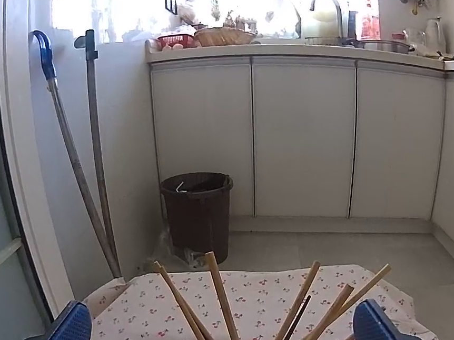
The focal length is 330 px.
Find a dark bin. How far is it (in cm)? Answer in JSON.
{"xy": [196, 197], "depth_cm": 104.1}
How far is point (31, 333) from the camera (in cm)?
43.3
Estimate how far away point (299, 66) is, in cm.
109.7
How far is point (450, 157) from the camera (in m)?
1.052
